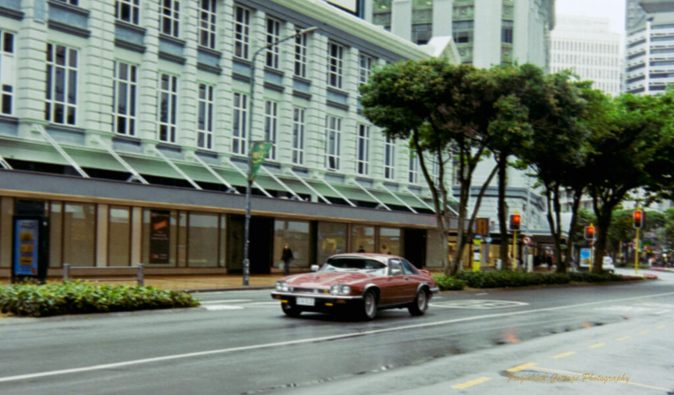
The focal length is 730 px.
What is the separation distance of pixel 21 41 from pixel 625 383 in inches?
964

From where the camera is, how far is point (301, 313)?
634 inches

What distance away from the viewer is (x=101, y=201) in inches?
1063

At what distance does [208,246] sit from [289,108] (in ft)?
31.3

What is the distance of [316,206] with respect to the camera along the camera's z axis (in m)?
36.1

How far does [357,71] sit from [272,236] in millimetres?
12871

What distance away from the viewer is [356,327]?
44.9 ft

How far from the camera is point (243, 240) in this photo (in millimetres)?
35031

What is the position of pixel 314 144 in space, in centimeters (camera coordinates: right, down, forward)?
(-124, -290, 4019)

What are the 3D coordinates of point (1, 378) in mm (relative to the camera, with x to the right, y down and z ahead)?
(-3471, 1870, 7598)

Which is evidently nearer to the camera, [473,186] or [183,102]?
[183,102]

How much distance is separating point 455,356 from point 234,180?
25.5 meters

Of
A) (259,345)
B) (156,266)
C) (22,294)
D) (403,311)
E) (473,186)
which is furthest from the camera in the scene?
(473,186)

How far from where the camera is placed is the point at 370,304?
1481 cm

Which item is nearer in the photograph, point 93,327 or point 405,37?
point 93,327

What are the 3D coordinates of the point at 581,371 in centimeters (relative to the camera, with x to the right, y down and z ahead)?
(317, 225, 951)

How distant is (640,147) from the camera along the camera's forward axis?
122 ft

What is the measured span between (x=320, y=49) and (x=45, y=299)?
2914cm

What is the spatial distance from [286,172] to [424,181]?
15.3 meters

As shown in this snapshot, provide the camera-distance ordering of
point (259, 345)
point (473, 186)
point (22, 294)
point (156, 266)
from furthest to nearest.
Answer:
1. point (473, 186)
2. point (156, 266)
3. point (22, 294)
4. point (259, 345)

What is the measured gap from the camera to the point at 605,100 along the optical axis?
3409 centimetres

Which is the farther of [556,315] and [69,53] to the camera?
[69,53]

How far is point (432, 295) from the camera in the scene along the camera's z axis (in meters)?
17.3
